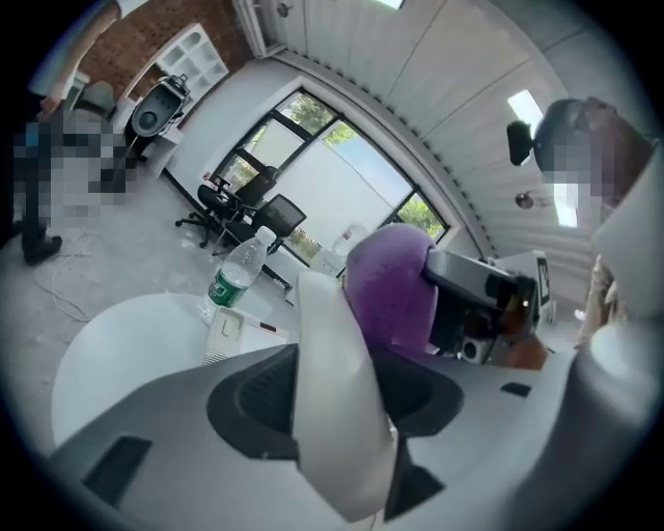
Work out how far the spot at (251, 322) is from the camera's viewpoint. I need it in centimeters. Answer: 28.9 centimeters
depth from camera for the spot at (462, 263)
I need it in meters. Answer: 0.093 meters
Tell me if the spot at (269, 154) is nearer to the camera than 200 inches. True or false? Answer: True
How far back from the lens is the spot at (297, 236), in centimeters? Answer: 237.3 centimeters
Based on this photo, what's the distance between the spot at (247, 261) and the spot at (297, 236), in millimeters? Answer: 2204 millimeters
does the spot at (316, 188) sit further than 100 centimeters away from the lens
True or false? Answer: True
